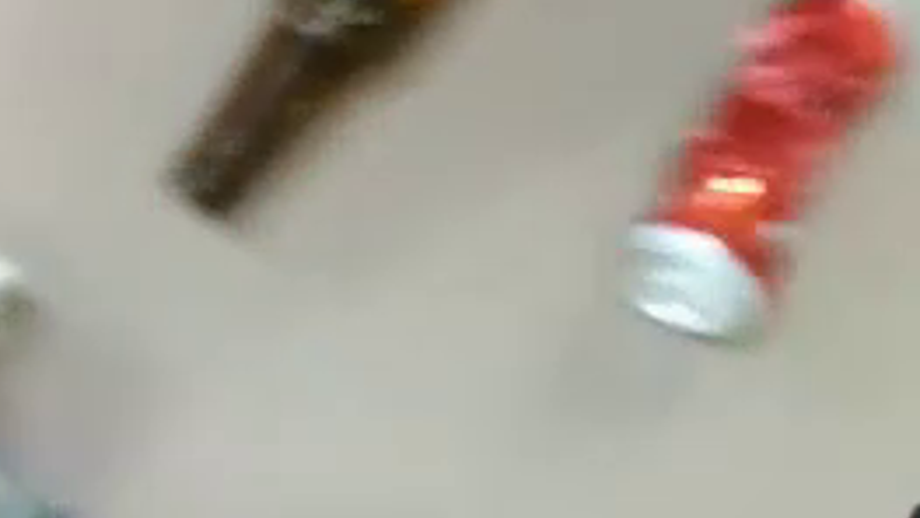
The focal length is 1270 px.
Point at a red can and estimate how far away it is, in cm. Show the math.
Position in the image: (708, 250)
Opposite edges: (702, 128), (813, 188)
Span in the image = sqrt((813 - 702)**2 + (188 - 128)**2) = 126 px
Physical span ~ 4.4 cm
Distance from the camera = focal length * physical span / span in the image = 1270 * 4.4 / 126 = 44.3 cm
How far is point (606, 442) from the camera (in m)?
0.427
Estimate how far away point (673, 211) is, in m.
0.421
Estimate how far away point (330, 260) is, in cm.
44.1
